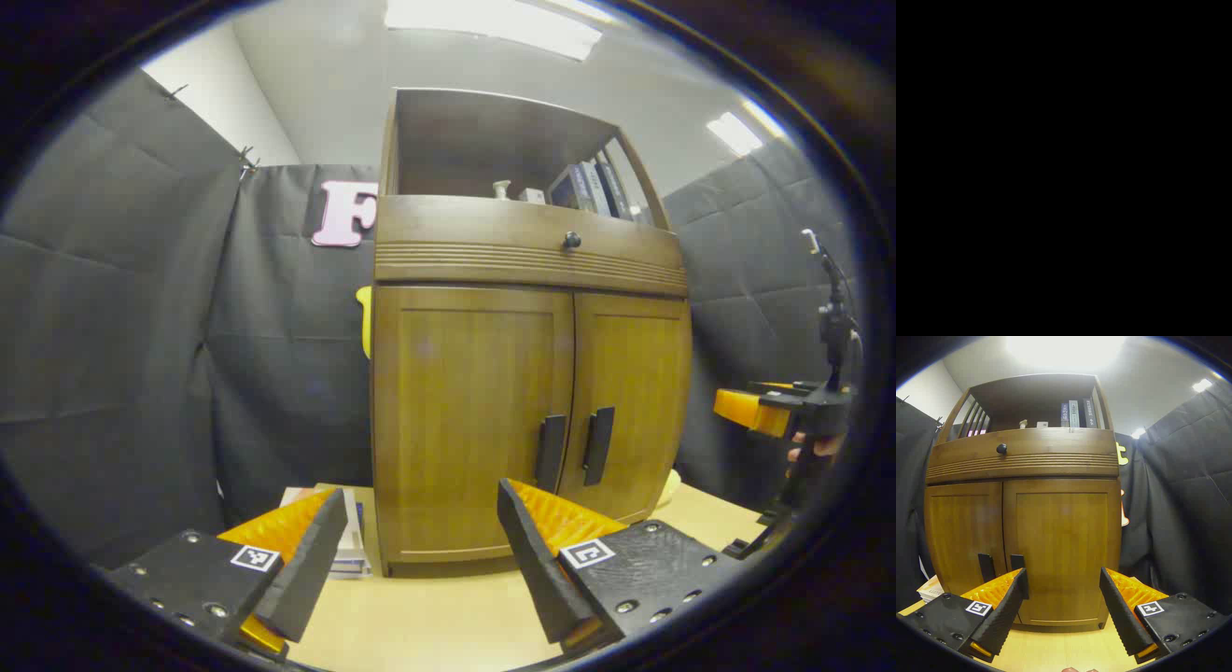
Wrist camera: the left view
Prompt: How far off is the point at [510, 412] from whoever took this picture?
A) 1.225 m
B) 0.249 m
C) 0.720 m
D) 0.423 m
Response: D

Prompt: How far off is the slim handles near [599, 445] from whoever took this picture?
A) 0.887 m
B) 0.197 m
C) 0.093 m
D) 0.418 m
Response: D

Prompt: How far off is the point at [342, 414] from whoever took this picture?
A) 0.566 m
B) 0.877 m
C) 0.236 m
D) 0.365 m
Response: B

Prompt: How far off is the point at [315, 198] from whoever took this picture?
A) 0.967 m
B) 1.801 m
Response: A

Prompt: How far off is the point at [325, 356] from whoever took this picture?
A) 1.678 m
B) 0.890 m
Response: B

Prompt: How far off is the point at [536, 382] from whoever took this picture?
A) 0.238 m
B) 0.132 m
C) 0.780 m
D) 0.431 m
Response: D

